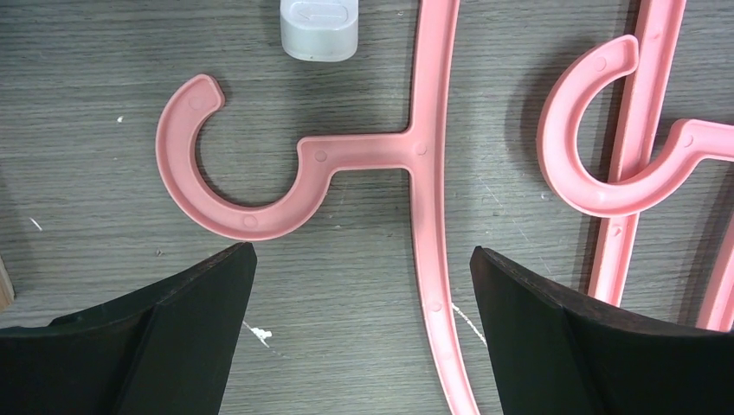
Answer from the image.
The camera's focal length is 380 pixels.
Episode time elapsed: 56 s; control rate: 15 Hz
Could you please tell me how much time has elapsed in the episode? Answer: 56 seconds
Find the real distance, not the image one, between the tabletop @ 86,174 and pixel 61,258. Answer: 48 mm
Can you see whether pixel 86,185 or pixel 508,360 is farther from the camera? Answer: pixel 86,185
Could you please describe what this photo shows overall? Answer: Pink plastic pieces with curved hooks, which look like clothes hangers, lie on a grey surface, some of them overlapping. A pale, rounded object is partly visible at the top edge. Two dark gripper fingers reach in from the bottom of the view.
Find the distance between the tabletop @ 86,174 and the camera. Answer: 173 mm
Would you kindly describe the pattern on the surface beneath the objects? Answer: It has a streaky, wood-grain-like pattern.
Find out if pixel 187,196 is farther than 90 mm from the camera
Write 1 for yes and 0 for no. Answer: 1
